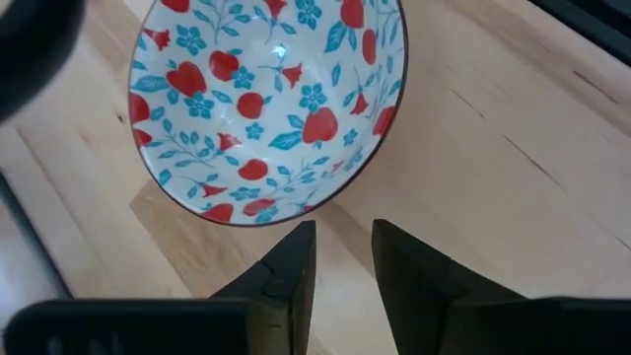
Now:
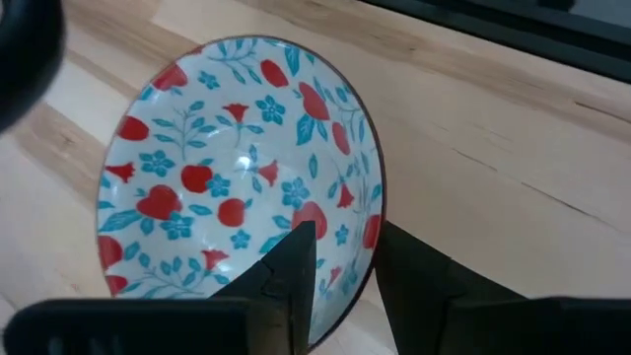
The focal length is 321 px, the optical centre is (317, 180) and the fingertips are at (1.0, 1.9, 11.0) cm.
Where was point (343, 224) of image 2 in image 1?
[353, 128]
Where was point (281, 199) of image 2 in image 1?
[298, 101]
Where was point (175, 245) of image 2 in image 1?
[194, 121]
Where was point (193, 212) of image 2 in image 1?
[215, 97]
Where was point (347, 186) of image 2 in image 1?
[364, 95]
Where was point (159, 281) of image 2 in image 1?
[177, 146]
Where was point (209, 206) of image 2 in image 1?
[230, 95]
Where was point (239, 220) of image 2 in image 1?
[255, 113]
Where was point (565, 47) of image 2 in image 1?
[588, 18]
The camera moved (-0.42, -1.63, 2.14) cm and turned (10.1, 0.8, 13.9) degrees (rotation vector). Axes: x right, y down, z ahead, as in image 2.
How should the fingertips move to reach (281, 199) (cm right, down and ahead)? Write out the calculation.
In image 1: (298, 101)
Lens distortion: small
Without the rotation = (298, 101) rotated by (-10.1, -0.8, -13.9) degrees = (283, 166)
Shift in y = 166 - 199 = -33 px
Pixels from centre = 166 - 180 = -14 px
Depth = (focal length * move down - pixels from centre * move ahead) / shift = (321 * (-1.63) - (-14) * 2.14) / (-33) = (-523.23 - (-29.96)) / (-33) = -493.27 / (-33) = 14.9 cm
Right of the camera = (x - centre x) * depth / focal length = (281 - 317) * 14.9 / 321 = -1.7 cm
Down from the camera = (y - centre y) * depth / focal length = (199 - 180) * 14.9 / 321 = 0.9 cm
Offset = (right, down, depth) - fingertips = (-1.7, 0.9, 14.9) - (1.0, 1.9, 11.0) = (-2.7, -1.0, 3.9) cm
Between the fingers? no
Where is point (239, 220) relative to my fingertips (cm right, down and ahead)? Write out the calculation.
In image 1: (255, 113)
Lens distortion: small
Without the rotation = (255, 113) rotated by (-10.1, -0.8, -13.9) degrees = (244, 187)
Shift in y = 187 - 220 = -33 px
Pixels from centre = 187 - 180 = 7 px
Depth = (focal length * move down - pixels from centre * move ahead) / shift = (321 * (-1.63) - 7 * 2.14) / (-33) = (-523.23 - 14.98) / (-33) = -538.21 / (-33) = 16.3 cm
Right of the camera = (x - centre x) * depth / focal length = (239 - 317) * 16.3 / 321 = -4.0 cm
Down from the camera = (y - centre y) * depth / focal length = (220 - 180) * 16.3 / 321 = 2.0 cm
Offset = (right, down, depth) - fingertips = (-4.0, 2.0, 16.3) - (1.0, 1.9, 11.0) = (-5.0, 0.1, 5.3) cm
Between the fingers? no
